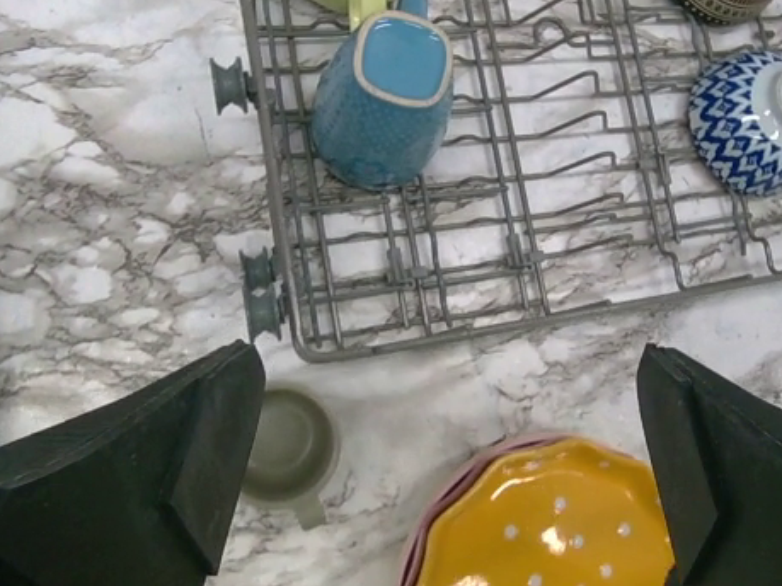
Input: Would the dish rack at (x=566, y=201) sit on the left once the photo is rotated through 180 degrees?
Output: yes
Input: If a spotlight crossed the photo starting at the right edge, would it light the dish rack at (x=566, y=201) after or before lighting the centre?
Output: before
